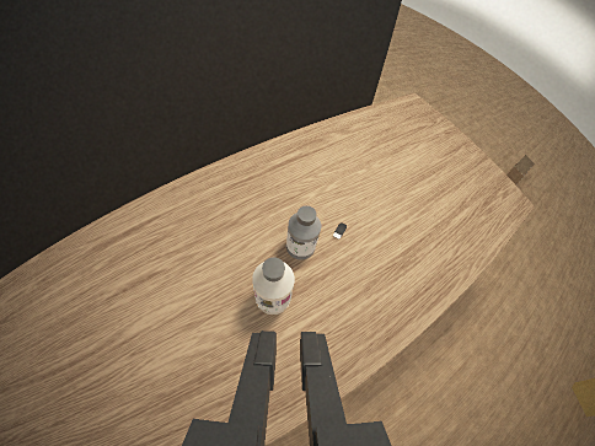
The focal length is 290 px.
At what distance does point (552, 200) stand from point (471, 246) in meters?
1.950

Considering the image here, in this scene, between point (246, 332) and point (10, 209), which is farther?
point (10, 209)

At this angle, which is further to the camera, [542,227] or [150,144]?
[542,227]

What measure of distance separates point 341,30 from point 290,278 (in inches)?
28.90

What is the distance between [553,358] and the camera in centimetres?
105.7

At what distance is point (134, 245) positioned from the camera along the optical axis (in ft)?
1.706

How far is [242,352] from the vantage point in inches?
17.28

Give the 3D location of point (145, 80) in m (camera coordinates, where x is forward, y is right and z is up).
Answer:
(0.541, -0.337, 0.319)

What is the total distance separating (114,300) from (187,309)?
148 mm

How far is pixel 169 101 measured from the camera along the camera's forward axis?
2.041 ft

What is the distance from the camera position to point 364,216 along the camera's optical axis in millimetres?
597

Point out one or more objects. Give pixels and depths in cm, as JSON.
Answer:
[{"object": "bottle", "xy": [273, 285], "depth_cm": 38.7}, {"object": "plug", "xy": [339, 230], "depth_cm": 56.5}]

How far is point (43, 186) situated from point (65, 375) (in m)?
0.463

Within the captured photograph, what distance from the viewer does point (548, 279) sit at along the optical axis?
1315mm

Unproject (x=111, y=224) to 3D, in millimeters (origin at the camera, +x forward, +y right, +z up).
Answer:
(539, -396, -1)

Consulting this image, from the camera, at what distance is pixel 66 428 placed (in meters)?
0.313

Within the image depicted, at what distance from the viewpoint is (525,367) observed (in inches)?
40.92

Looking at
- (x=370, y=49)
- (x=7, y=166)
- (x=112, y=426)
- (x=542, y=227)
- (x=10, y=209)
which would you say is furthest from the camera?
(x=542, y=227)
